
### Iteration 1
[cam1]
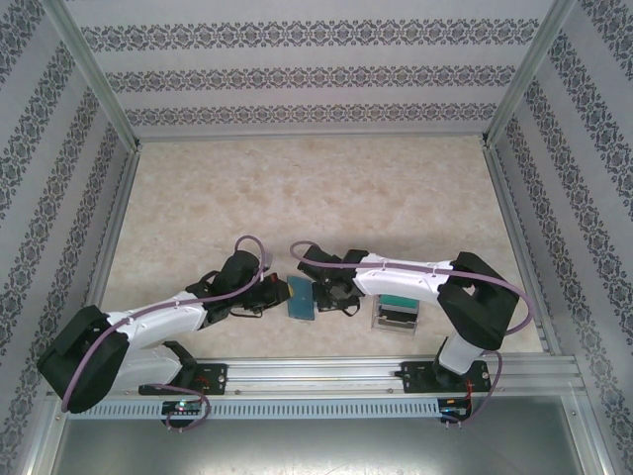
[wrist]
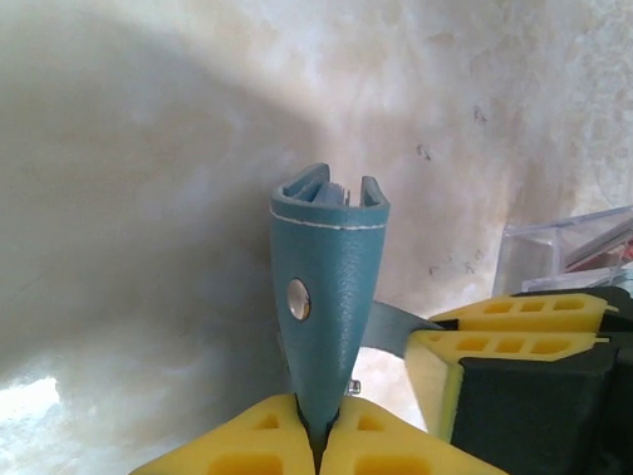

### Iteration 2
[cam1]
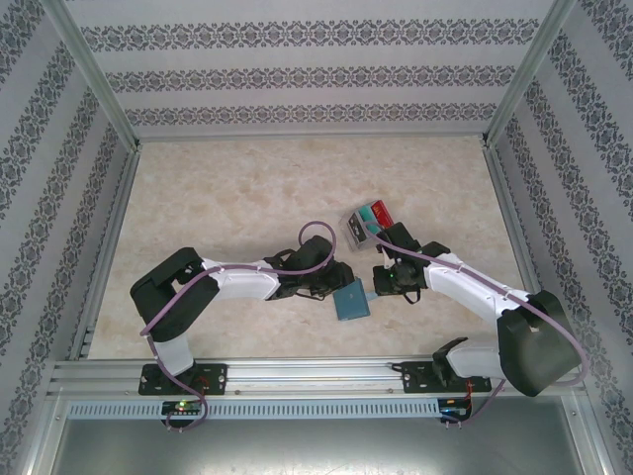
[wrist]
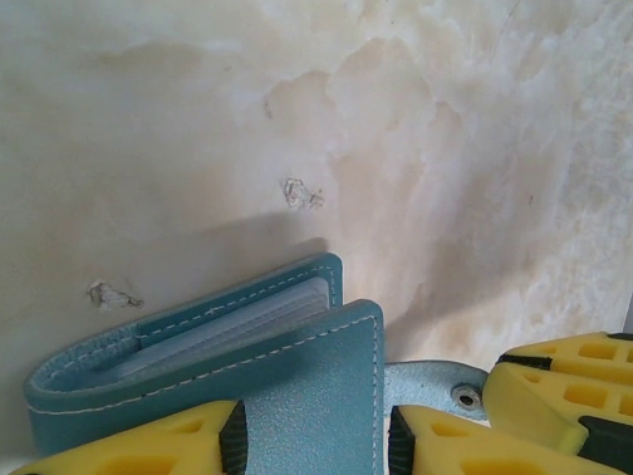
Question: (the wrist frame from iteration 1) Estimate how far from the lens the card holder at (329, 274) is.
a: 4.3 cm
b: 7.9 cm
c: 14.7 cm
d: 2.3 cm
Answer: b

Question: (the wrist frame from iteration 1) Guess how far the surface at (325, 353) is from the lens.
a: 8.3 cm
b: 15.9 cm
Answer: a

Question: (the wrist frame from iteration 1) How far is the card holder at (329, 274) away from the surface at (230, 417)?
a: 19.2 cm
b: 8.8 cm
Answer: b

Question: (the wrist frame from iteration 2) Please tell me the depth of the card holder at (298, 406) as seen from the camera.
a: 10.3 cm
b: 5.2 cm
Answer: a

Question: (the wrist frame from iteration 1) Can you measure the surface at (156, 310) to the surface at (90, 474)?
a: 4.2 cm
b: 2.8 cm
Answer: a

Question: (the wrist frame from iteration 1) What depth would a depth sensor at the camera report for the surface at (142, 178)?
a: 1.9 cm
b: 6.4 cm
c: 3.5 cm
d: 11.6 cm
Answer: d

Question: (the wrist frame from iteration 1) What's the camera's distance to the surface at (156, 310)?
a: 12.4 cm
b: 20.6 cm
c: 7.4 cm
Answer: a

